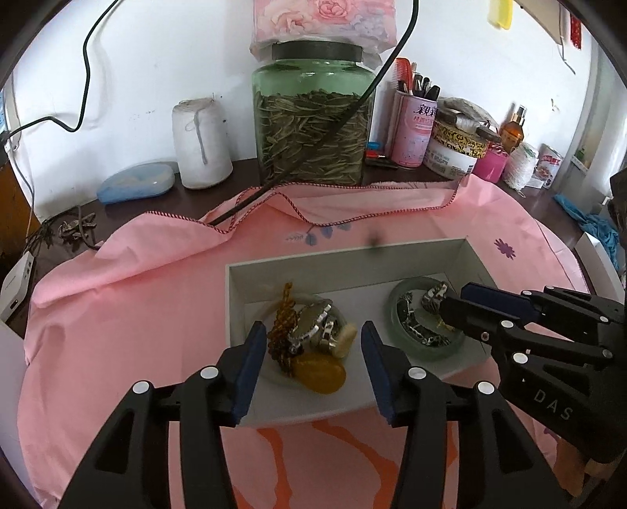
Pick the farther one: the spot at (x=386, y=376) or the spot at (x=174, y=178).
Answer: spot at (x=174, y=178)
What's the range from the camera to the spot at (x=212, y=221)? I need it in centimeters. Just the number.
Answer: 19.0
Which one is deeper in the image, the spot at (x=250, y=379) or the spot at (x=416, y=181)?
Answer: spot at (x=416, y=181)
